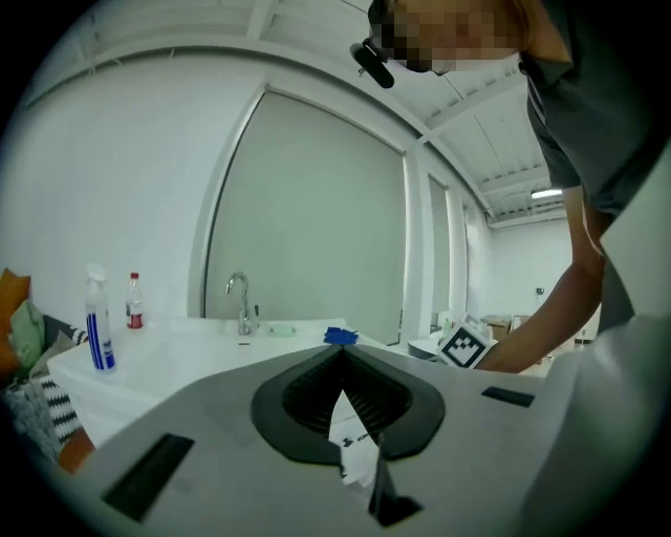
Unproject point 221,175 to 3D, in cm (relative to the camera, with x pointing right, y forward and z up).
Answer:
(-67.2, 70.7, 53.1)

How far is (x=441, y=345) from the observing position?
0.22m

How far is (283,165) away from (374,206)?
79.0cm

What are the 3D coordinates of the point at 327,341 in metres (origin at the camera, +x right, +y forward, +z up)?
(-0.051, 0.655, -0.320)

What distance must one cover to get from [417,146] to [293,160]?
1504 mm

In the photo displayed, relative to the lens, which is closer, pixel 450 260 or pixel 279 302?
pixel 279 302

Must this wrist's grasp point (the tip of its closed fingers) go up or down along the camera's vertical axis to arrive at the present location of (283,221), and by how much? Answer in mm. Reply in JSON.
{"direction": "up", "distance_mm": 341}

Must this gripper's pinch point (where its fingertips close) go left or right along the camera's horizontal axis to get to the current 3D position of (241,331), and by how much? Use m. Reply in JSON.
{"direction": "left", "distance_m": 0.410}

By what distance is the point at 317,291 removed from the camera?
102.6 cm

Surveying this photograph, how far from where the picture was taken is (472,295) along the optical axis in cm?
228.9

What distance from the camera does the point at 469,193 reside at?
86.69 inches

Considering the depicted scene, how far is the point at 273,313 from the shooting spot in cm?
88.3

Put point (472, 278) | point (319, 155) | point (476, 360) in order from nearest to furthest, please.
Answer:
point (476, 360) → point (319, 155) → point (472, 278)

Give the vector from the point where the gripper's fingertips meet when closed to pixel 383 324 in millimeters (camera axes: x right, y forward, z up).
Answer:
(374, 1205, -438)

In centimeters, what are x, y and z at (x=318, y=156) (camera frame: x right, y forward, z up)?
(-16.0, 104.4, 84.1)

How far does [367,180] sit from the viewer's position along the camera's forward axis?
4.161 feet

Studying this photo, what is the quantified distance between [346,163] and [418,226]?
34.23 inches

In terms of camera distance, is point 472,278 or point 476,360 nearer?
point 476,360

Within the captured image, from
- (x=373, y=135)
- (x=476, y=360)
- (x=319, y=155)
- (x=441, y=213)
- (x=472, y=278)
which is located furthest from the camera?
(x=472, y=278)

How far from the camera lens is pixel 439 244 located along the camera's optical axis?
5.931 ft

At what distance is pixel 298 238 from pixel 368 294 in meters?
0.68

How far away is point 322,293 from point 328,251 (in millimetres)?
288

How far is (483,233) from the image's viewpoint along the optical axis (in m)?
2.43

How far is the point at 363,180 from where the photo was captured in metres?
1.25

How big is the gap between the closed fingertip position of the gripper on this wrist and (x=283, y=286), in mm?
883

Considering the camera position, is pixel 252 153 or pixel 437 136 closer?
pixel 252 153

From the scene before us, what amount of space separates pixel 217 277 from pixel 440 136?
2.63 meters
